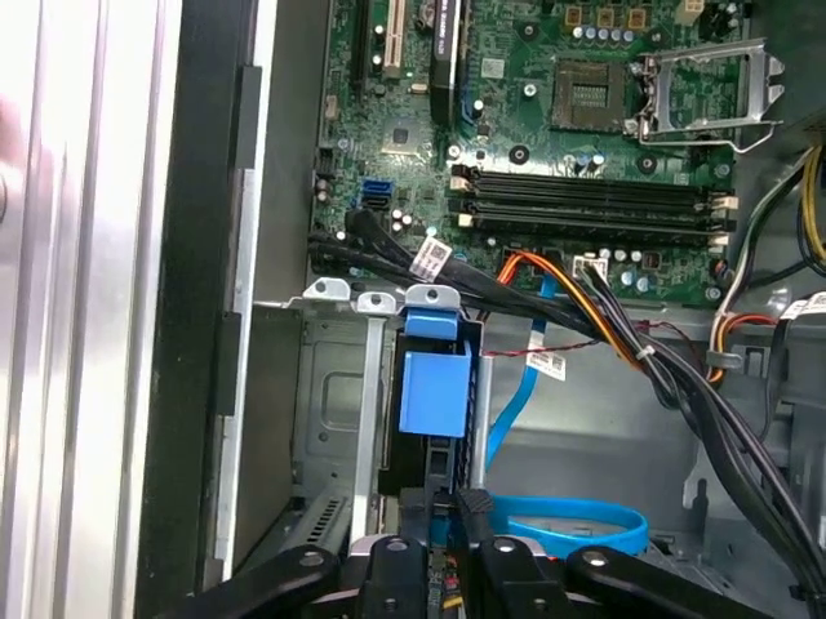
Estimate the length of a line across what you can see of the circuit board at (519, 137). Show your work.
Real size: about 24.1 cm
Edges: (323, 119), (733, 157)
Size in the image = sqrt((733 - 323)^2 + (157 - 119)^2) = 412 px
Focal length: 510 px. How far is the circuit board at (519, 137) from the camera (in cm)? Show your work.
Depth = focal length * real size / size in the image = 510 * 24.1 / 412 = 29.8 cm
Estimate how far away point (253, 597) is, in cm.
9.3
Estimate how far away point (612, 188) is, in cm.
29.4
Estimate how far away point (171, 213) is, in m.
0.15
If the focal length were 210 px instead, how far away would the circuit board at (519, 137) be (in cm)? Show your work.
Depth = focal length * real size / size in the image = 210 * 24.1 / 412 = 12.3 cm
